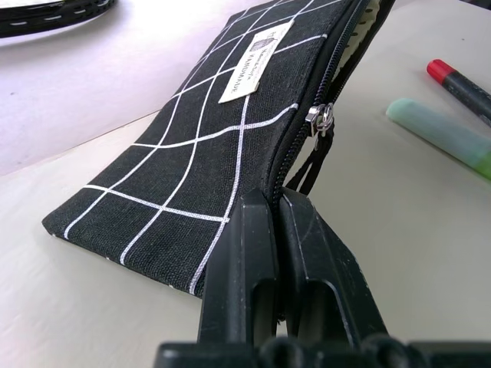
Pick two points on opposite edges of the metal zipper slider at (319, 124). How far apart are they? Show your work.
Actual size: about 1.1 cm
Opposite edges: (318, 105), (321, 136)
Size in pixels = sqrt((321 - 318)^2 + (136 - 105)^2) = 31 px
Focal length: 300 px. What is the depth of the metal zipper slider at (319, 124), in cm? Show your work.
Depth = focal length * actual size / size in pixels = 300 * 1.1 / 31 = 10.6 cm
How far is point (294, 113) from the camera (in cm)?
10.9
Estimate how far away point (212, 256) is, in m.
0.068
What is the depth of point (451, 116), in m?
0.259
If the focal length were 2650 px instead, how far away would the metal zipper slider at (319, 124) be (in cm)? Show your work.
Depth = focal length * actual size / size in pixels = 2650 * 1.1 / 31 = 94.0 cm
